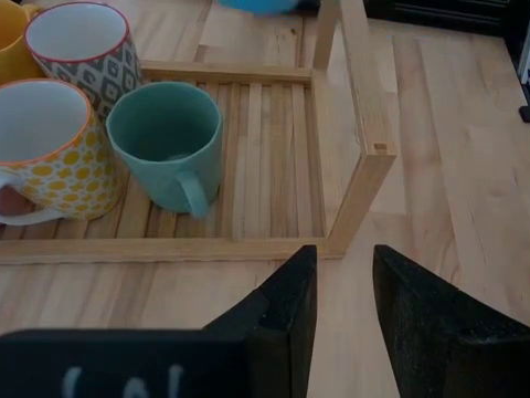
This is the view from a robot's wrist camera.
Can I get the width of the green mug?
roughly 8cm
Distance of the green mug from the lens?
roughly 35cm
